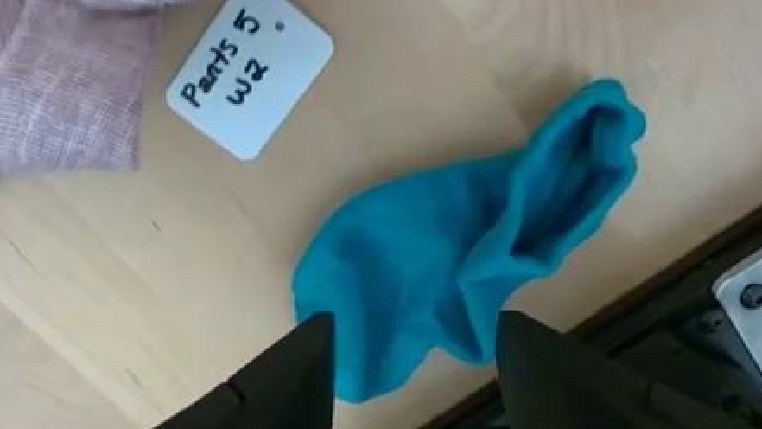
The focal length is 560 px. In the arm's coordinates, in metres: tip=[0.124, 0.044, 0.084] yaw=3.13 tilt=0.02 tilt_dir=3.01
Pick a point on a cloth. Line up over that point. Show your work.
Cloth: pixel (420, 258)
Spot straight below the gripper: (389, 210)
Error right in the picture ≈ 0.011 m
Error up in the picture ≈ -0.016 m
Picture right, in the arm's axes = (cos(yaw), sin(yaw)) = (cos(3.13), sin(3.13)) = (-1.000, 0.012)
Picture up, in the arm's axes = (-sin(yaw), cos(yaw)) = (-0.012, -1.000)
Move = error right × picture right + error up × picture up = 0.011 × (-1.000, 0.012) + (-0.016) × (-0.012, -1.000) = (-0.011, 0.016) m
Goal = tip + move = (0.124, 0.044) + (-0.011, 0.016) = (0.113, 0.060) m
Distance to move = √((-0.011)² + 0.016²) = 0.019 m
Lined up before moving (within 0.02 m)? 0.019 < 0.02, so yes
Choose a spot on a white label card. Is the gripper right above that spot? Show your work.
White label card: pixel (260, 56)
Spot straight below the gripper: (389, 210)
Error right in the picture ≈ -0.042 m
Error up in the picture ≈ 0.048 m
Picture right, in the arm's axes = (cos(yaw), sin(yaw)) = (cos(3.13), sin(3.13)) = (-1.000, 0.012)
Picture up, in the arm's axes = (-sin(yaw), cos(yaw)) = (-0.012, -1.000)
Move = error right × picture right + error up × picture up = -0.042 × (-1.000, 0.012) + 0.048 × (-0.012, -1.000) = (0.041, -0.049) m
Goal = tip + move = (0.124, 0.044) + (0.041, -0.049) = (0.165, -0.005) m
Distance to move = √(0.041² + (-0.049)²) = 0.064 m
Lined up (within 0.02 m)? 0.064 ≥ 0.02, so no
